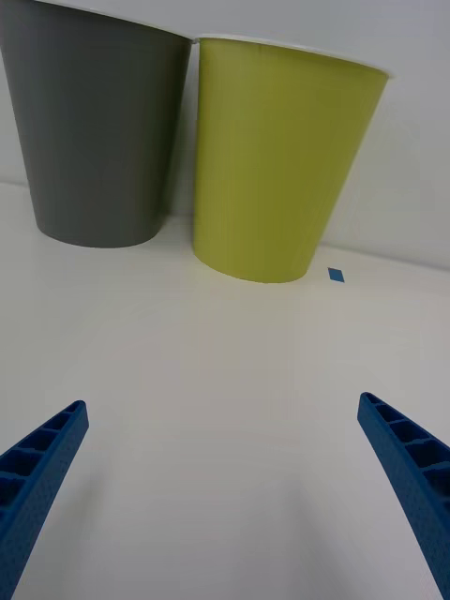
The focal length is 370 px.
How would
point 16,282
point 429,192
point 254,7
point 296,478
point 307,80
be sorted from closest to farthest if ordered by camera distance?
point 296,478 → point 307,80 → point 16,282 → point 254,7 → point 429,192

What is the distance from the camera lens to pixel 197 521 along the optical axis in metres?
0.19

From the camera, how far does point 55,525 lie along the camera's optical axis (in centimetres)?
17.6

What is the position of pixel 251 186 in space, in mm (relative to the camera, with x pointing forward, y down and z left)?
(374, -117, -28)

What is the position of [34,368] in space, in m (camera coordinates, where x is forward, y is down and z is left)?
(0.259, 0.048, 0.134)

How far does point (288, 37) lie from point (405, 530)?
509mm

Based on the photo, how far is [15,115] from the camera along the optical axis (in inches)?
15.14

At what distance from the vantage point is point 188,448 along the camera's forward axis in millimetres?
226

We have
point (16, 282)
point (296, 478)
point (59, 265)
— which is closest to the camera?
point (296, 478)

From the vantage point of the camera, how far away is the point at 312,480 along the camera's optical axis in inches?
8.71

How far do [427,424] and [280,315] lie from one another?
16.1cm

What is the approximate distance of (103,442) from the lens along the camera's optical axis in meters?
0.22

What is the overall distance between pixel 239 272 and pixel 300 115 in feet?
0.57

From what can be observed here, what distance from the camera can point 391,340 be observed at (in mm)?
375

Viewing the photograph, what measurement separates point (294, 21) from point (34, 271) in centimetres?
41.7

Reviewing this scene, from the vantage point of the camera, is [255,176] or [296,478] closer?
[296,478]

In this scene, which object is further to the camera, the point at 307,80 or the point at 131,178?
the point at 131,178

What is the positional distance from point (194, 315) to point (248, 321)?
0.05 meters

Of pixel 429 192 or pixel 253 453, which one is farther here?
pixel 429 192

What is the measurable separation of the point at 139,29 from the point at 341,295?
1.125ft

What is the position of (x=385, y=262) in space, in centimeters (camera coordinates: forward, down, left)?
(56.7, -6.0, -25.1)

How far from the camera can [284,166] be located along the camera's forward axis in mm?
358

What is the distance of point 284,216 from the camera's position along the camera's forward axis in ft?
1.28
